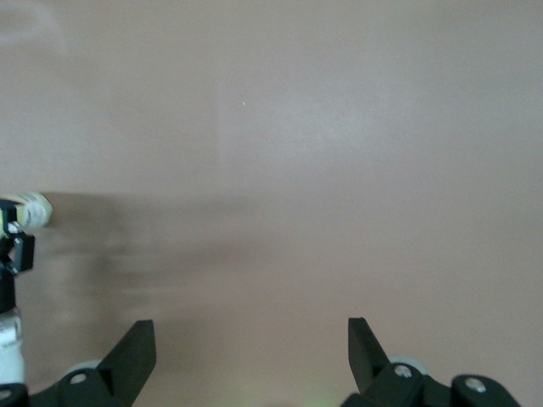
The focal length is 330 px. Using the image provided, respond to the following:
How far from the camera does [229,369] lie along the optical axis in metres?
0.723

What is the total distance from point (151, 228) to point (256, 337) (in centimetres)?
32.5

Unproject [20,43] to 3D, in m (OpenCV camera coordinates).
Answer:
(-0.477, -0.305, 0.615)

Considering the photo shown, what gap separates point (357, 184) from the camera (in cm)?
67.0

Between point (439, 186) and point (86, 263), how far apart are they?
29.53 inches

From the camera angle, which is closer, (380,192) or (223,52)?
(223,52)

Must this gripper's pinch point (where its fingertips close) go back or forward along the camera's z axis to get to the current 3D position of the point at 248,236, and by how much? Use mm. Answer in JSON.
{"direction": "forward", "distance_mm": 516}

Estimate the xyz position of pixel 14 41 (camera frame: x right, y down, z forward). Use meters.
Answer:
(-0.487, -0.309, 0.615)

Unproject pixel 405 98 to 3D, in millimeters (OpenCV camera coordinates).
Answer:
(261, -211, 647)

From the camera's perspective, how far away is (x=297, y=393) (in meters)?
0.736

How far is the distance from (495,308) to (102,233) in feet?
2.822

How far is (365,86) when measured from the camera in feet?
2.108

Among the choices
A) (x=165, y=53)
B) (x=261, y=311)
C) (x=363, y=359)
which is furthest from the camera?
(x=261, y=311)

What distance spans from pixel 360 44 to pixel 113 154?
0.531 m

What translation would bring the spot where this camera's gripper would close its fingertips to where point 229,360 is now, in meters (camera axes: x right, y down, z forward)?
(-0.086, 0.284, 0.556)

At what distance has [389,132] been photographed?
656 millimetres

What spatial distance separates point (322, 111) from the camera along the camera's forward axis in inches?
25.51

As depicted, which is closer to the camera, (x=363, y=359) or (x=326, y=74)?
(x=363, y=359)

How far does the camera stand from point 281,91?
0.641 metres

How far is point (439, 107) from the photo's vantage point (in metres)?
0.651

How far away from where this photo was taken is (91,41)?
0.619 meters

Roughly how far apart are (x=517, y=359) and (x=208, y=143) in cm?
83.0

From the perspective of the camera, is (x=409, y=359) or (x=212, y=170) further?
(x=409, y=359)

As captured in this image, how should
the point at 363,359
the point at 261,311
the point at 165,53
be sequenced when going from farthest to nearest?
the point at 261,311
the point at 165,53
the point at 363,359

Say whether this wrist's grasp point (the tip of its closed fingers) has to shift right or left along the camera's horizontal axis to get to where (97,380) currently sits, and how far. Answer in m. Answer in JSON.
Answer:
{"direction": "left", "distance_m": 0.045}

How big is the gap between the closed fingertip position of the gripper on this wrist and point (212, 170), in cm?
52.4

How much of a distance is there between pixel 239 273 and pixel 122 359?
581 millimetres
